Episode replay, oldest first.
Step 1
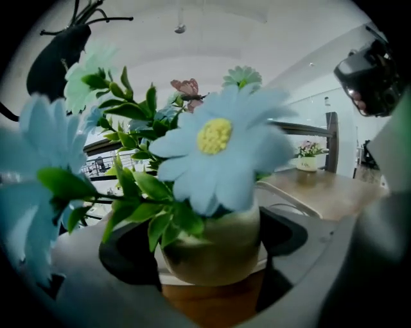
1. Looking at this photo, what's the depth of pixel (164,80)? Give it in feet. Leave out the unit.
8.8
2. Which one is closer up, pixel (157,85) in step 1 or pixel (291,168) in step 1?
pixel (291,168) in step 1
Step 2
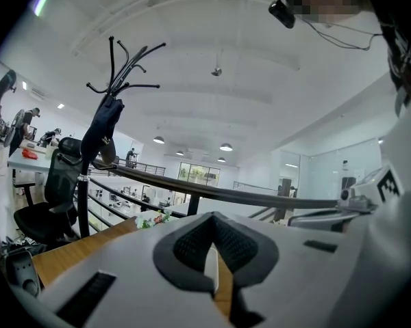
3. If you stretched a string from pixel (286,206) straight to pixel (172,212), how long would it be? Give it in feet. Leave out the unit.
2.6
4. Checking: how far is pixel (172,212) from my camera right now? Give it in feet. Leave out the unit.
2.1
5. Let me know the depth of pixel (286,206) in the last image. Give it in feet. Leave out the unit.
1.9
